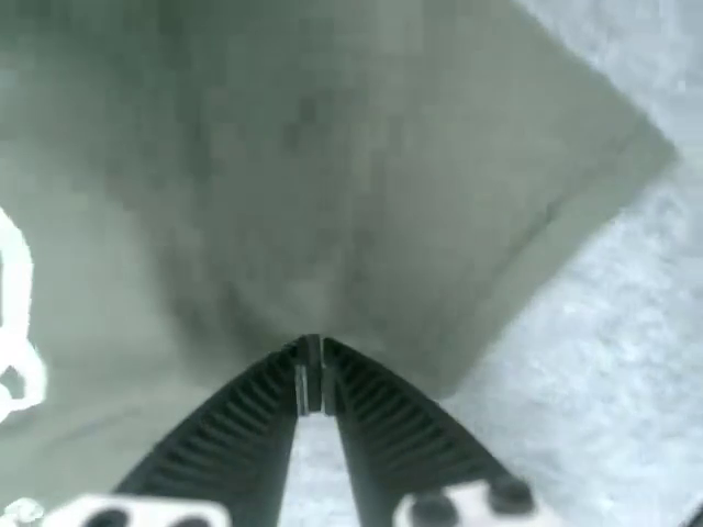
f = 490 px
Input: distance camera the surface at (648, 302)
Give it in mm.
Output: It's 176 mm away.
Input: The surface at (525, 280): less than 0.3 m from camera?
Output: Yes
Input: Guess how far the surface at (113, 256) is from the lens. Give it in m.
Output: I'd say 0.163 m.
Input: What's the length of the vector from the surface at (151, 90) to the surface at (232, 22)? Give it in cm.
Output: The distance is about 3.0 cm.
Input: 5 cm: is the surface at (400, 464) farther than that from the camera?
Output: Yes
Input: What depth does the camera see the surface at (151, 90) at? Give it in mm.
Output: Depth: 143 mm.
